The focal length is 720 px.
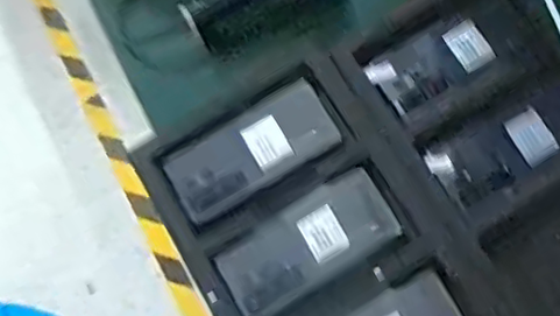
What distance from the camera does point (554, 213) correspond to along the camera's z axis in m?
0.652

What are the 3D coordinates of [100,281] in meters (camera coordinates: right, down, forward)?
(-0.366, 0.254, 1.560)

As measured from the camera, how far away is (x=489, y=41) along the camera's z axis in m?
0.731

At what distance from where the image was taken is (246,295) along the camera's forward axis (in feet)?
2.269

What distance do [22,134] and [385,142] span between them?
115.1 centimetres

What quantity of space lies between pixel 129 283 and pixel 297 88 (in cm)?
92.5

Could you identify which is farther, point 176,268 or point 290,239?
point 176,268

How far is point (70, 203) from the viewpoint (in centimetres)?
160.7

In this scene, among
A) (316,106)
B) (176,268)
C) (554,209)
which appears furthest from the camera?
(176,268)

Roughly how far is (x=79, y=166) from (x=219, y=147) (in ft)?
3.160

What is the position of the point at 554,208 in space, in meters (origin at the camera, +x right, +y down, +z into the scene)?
(0.259, 0.048, 0.653)

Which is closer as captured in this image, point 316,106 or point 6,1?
point 316,106

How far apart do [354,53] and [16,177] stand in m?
1.086

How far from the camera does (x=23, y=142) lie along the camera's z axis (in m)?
1.645

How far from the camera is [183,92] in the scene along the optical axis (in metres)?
0.791

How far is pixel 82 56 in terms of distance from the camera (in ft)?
5.671

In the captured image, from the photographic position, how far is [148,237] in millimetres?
1578

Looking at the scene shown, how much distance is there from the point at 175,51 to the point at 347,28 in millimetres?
189

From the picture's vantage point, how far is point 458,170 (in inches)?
27.66

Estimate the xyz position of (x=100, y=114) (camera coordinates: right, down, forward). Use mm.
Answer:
(-389, -96, 1648)

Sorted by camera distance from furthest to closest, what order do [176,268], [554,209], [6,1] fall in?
[6,1] > [176,268] > [554,209]

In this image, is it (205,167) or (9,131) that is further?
(9,131)

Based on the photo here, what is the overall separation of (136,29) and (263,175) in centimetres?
23.4
